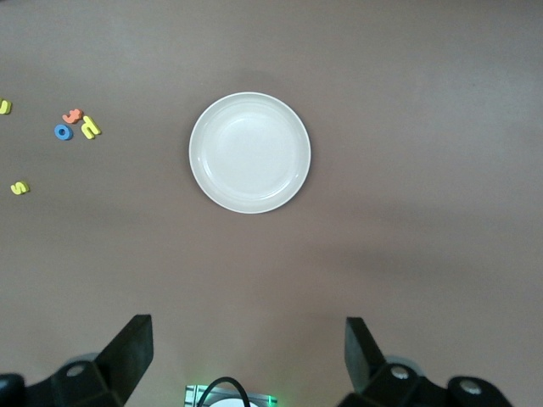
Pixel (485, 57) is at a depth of 51.4 cm.
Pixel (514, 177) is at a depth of 56.1 cm.
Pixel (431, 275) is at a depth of 60.9 cm.
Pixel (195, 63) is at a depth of 52.4 cm.
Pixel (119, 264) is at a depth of 61.8 cm.
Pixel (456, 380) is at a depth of 10.0 cm.
